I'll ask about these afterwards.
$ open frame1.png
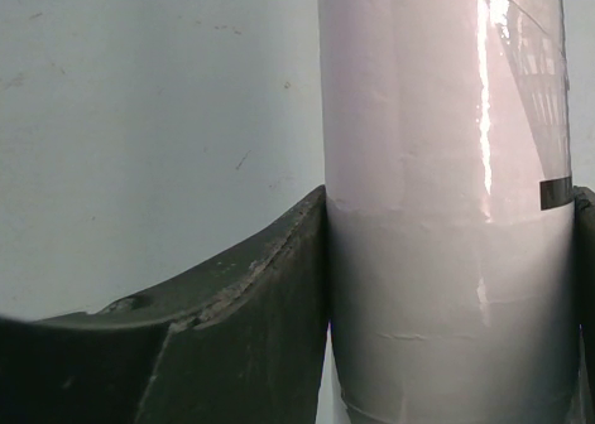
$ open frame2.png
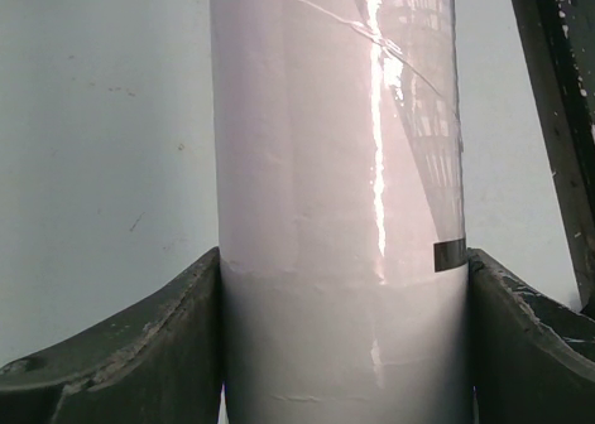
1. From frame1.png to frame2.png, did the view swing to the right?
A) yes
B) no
A
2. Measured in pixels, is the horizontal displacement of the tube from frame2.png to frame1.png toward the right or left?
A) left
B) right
B
